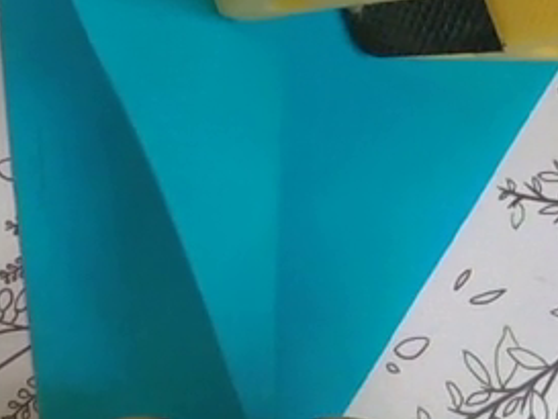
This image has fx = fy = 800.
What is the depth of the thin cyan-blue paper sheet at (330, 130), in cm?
12.2
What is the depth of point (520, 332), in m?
0.116
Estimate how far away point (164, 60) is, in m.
0.102
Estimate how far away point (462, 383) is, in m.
0.113
